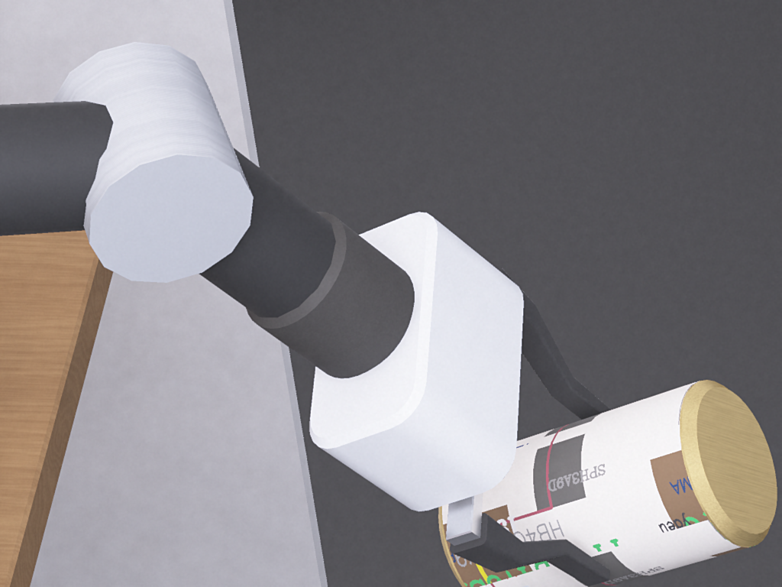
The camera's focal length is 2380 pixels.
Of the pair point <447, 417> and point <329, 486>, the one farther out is point <329, 486>.
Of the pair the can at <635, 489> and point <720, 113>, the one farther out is point <720, 113>.
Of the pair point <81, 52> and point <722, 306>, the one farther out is point <722, 306>.
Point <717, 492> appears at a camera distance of 89cm.
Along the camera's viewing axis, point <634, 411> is 91cm out.
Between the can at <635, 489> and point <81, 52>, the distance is 69cm.
